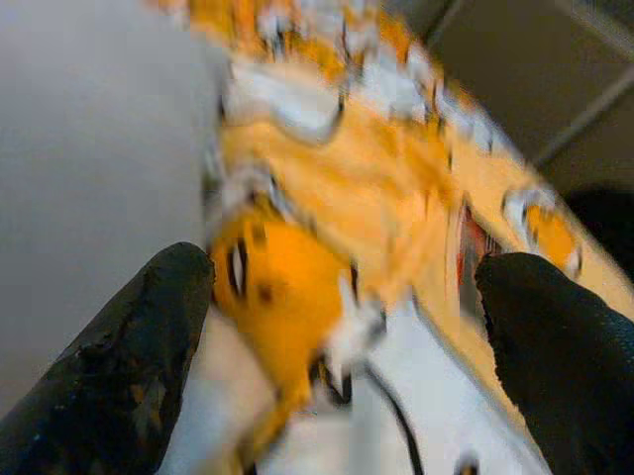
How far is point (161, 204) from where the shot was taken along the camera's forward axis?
0.230 meters

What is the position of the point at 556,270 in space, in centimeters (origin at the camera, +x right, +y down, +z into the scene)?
(5.2, 0.8, 8.6)

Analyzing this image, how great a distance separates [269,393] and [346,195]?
6.80 inches

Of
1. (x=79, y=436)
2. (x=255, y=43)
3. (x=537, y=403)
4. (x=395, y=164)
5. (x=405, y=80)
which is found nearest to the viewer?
(x=79, y=436)

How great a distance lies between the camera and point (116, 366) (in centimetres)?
6.1

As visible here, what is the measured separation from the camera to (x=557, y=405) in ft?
0.231

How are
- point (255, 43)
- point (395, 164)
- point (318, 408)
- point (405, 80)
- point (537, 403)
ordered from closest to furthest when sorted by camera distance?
1. point (537, 403)
2. point (318, 408)
3. point (395, 164)
4. point (255, 43)
5. point (405, 80)

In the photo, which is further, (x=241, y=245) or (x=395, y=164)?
(x=395, y=164)

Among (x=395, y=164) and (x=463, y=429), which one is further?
(x=395, y=164)

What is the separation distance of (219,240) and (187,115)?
0.105 m

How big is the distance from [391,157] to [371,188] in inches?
2.52

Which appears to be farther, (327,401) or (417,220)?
(417,220)

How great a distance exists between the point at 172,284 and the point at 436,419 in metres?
0.188

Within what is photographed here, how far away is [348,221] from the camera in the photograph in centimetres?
30.0

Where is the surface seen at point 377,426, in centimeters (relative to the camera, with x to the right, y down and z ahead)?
(3.0, 9.6, 19.8)

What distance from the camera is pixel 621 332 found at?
0.213ft

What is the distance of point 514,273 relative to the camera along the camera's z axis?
88mm

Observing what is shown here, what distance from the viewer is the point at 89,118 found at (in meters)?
0.235

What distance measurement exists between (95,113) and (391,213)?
0.229 meters

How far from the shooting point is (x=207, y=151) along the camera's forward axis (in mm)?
267

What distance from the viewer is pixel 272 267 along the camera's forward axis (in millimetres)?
227

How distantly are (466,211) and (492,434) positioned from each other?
22.0 centimetres

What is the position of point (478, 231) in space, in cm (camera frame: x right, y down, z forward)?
(15.7, -0.2, 38.7)
